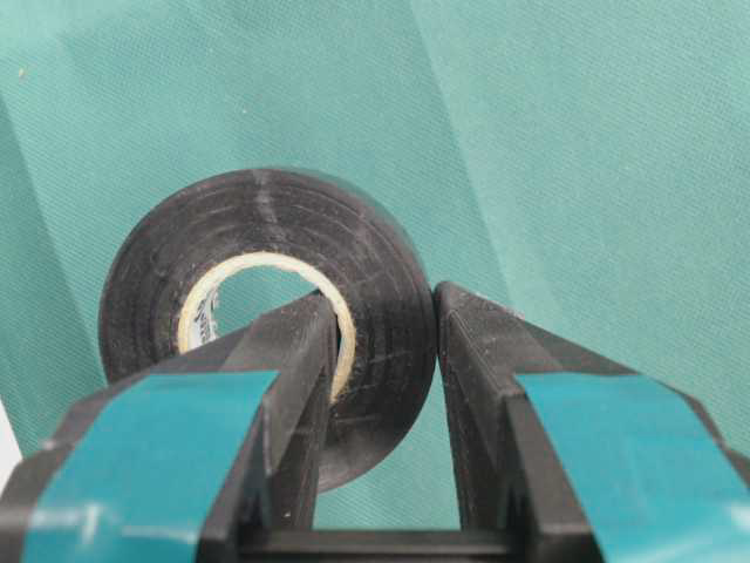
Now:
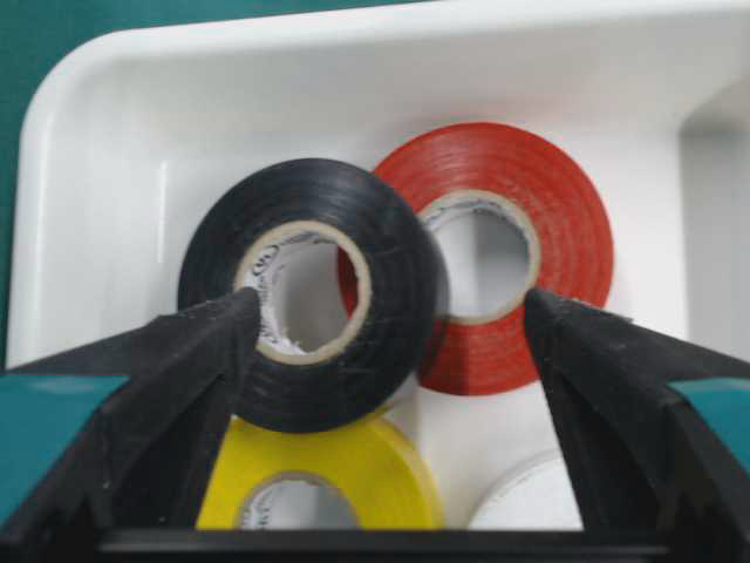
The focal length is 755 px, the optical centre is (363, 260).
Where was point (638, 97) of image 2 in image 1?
out of view
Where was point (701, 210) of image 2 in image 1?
out of view
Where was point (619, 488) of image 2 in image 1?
on the gripper
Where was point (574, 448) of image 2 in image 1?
on the gripper
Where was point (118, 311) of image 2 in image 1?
out of view
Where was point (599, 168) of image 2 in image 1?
out of view
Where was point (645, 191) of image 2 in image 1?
out of view
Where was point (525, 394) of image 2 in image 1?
out of view
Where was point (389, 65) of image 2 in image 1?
out of view
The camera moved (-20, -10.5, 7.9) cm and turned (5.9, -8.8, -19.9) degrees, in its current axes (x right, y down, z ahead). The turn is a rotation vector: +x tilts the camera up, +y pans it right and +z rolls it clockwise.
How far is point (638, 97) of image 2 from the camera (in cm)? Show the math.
Match in image 1: out of view, so can't triangulate
Estimated depth ~ 21.0 cm
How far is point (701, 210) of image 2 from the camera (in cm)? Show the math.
Match in image 1: out of view, so can't triangulate
Estimated depth ~ 21.0 cm
